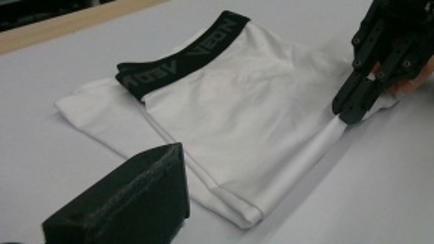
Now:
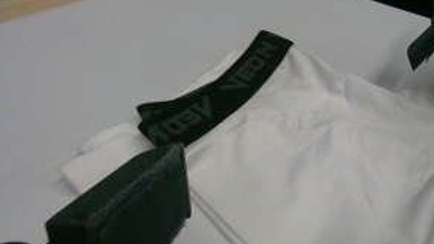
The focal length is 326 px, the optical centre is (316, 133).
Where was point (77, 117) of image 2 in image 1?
[153, 101]
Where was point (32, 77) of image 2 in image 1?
[114, 70]
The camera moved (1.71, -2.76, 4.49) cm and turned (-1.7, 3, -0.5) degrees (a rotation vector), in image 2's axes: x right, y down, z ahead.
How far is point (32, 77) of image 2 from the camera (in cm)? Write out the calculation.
In image 1: (114, 70)
Lens distortion: small
Without the rotation = (114, 70) rotated by (1.7, -3, 0.5) degrees = (89, 56)
Parallax in x = 89 - 32 = 57 px
Pixels from centre = 89 - 316 = -227 px
Depth = (focal length * move right - pixels from centre * move ahead) / parallax = (326 * 1.71 - (-227) * 4.49) / 57 = (557.46 - (-1019.23)) / 57 = 1576.69 / 57 = 27.7 cm
